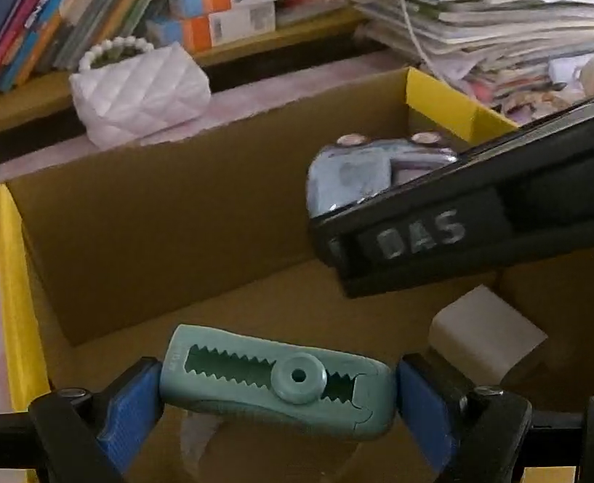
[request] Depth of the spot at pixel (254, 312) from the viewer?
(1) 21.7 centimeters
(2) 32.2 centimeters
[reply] 2
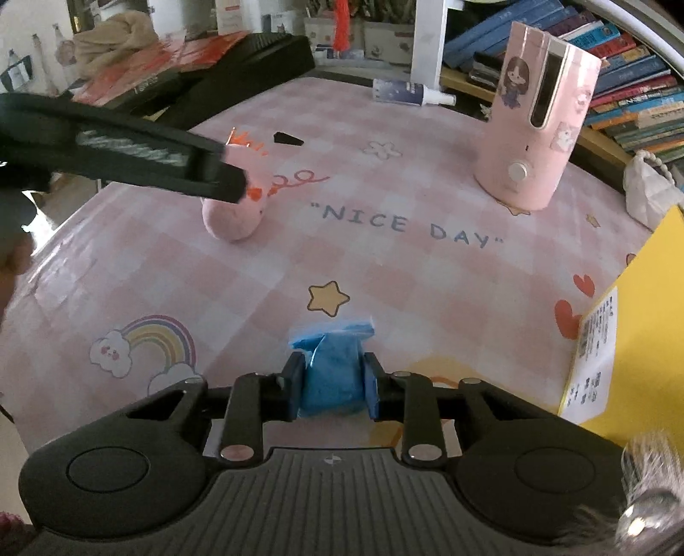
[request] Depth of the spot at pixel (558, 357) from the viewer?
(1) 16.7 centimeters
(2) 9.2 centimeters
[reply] 1
